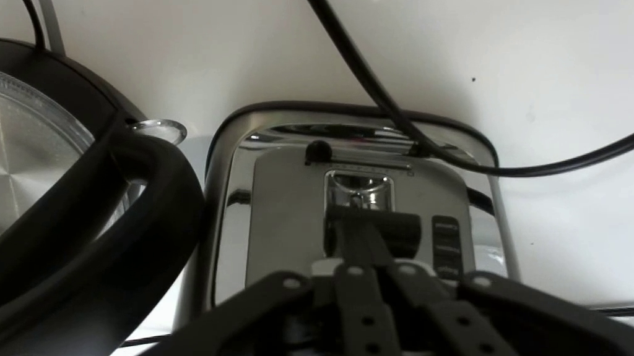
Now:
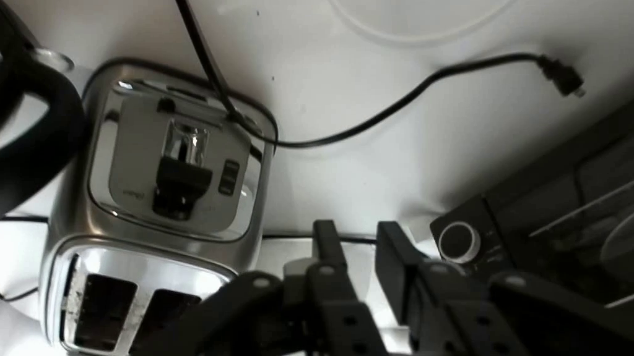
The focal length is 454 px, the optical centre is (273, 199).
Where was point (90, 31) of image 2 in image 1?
[203, 84]
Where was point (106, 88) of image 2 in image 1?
[230, 149]
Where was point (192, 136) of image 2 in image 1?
[367, 192]
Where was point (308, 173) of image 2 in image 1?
[553, 219]
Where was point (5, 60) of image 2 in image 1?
[98, 142]
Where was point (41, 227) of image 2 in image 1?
hidden
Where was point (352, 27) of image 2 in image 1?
out of view
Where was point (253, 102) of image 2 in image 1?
[450, 122]
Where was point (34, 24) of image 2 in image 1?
[138, 93]
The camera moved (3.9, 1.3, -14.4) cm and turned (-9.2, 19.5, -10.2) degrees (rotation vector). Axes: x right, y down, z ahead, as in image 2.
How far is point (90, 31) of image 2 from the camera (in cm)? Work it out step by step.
In image 1: (203, 84)
Lens distortion: small
Without the rotation = (203, 84) rotated by (9.2, -19.5, 10.2) degrees = (53, -45)
Shift in y = -45 - 31 = -76 px
Pixels from centre = -45 - 199 = -244 px
Depth = (focal length * move down - pixels from centre * move ahead) / shift = (454 * 1.3 - (-244) * (-14.4)) / (-76) = (590.2 - 3513.6) / (-76) = -2923.4 / (-76) = 38.5 cm
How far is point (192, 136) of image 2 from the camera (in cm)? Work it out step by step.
In image 1: (367, 192)
Lens distortion: small
Without the rotation = (367, 192) rotated by (9.2, -19.5, 10.2) degrees = (218, 122)
Shift in x = 218 - 192 = 26 px
Pixels from centre = 218 - 273 = -55 px
Depth = (focal length * move right - pixels from centre * move ahead) / shift = (454 * 3.9 - (-55) * (-14.4)) / 26 = (1770.6 - 792) / 26 = 978.6 / 26 = 37.6 cm
